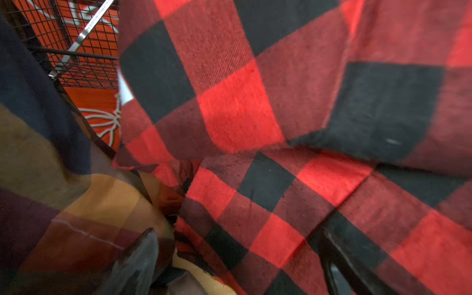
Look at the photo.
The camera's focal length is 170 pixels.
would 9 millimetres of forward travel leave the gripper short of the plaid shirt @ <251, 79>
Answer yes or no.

Yes

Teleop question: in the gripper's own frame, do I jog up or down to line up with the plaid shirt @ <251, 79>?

Up

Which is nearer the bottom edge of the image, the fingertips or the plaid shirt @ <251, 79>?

The fingertips

